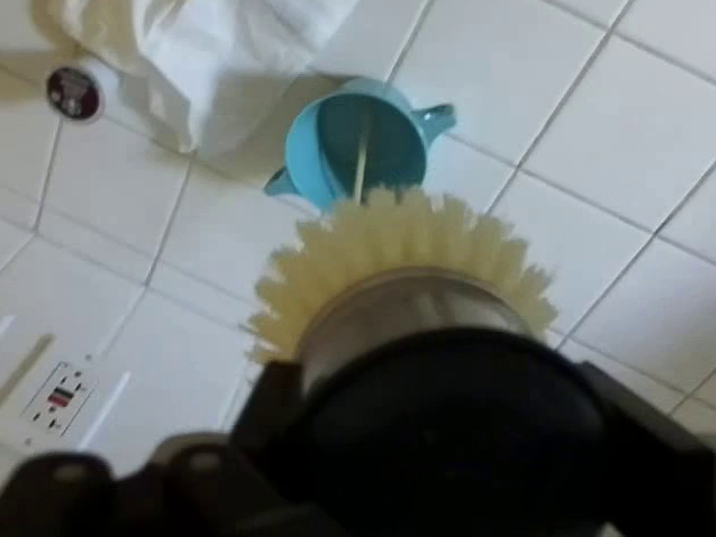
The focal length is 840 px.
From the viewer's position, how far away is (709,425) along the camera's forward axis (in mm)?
724

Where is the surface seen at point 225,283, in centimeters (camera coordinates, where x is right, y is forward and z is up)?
(-11.8, 73.0, -1.3)

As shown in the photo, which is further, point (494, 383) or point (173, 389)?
point (173, 389)

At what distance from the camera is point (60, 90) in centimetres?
59.8

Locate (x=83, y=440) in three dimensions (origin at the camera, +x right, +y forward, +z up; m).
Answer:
(-0.200, 0.588, -0.125)

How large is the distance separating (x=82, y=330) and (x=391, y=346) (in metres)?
0.58

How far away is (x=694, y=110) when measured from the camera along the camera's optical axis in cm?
58.2

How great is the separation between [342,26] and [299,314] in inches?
17.10

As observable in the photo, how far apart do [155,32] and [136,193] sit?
0.16 meters

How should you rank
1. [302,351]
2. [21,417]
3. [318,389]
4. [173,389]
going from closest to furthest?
[318,389] < [302,351] < [21,417] < [173,389]

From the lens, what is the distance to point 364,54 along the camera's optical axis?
0.60m

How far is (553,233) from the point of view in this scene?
65.0 cm

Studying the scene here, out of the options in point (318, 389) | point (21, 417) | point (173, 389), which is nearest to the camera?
point (318, 389)

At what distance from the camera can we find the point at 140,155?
2.207 feet

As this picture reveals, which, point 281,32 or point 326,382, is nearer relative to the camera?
point 326,382

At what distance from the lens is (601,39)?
56.7 cm

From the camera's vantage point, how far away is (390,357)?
0.463ft

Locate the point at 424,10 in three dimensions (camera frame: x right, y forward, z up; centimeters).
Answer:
(4.3, 57.4, 17.2)

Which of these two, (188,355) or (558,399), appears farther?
(188,355)

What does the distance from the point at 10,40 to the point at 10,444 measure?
31.2 cm

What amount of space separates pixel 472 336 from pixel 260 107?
0.51 meters

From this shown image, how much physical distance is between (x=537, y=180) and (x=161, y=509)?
547 millimetres

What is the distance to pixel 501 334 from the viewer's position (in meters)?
0.14
